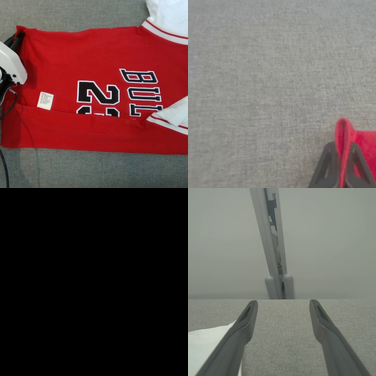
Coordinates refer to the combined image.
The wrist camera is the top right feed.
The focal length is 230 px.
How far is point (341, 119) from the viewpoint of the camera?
4.33 inches

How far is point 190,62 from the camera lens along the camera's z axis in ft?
0.465

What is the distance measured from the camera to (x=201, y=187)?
0.098m

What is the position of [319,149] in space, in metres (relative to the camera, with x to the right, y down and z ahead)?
(0.017, 0.026, 0.105)

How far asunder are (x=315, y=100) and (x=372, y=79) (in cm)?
3.9

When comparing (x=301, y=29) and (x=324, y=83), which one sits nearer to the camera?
(x=324, y=83)

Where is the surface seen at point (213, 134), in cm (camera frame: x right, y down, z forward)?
(-3.0, 1.9, 11.3)

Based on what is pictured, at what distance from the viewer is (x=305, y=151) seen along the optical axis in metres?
0.105

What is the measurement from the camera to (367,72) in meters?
0.134

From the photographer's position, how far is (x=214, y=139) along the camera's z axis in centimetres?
11.1

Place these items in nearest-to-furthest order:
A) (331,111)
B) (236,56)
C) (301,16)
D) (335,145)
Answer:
(335,145), (331,111), (236,56), (301,16)

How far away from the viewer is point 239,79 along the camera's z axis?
0.437 feet

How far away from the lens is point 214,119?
11.8 centimetres

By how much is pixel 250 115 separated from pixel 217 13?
3.30 inches

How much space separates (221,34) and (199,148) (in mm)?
75

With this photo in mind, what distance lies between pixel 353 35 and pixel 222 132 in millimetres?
105

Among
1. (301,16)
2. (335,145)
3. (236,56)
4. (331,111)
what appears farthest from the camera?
(301,16)

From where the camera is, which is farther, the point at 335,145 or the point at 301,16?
the point at 301,16

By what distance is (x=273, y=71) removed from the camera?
0.136 meters

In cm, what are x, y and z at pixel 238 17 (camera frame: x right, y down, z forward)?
(-2.6, -4.8, 16.7)

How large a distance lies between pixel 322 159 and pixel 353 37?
9.9 cm

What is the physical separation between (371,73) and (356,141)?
51 millimetres

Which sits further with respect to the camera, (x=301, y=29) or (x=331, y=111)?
(x=301, y=29)
